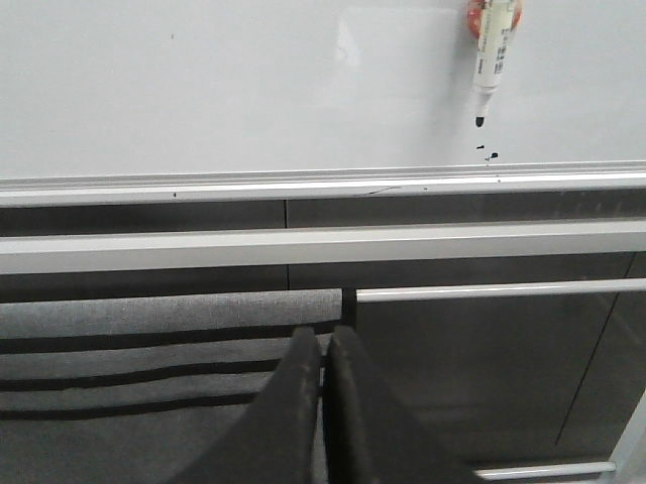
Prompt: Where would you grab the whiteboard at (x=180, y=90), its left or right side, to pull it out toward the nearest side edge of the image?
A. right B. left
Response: B

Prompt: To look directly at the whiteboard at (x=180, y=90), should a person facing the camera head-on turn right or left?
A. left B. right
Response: B

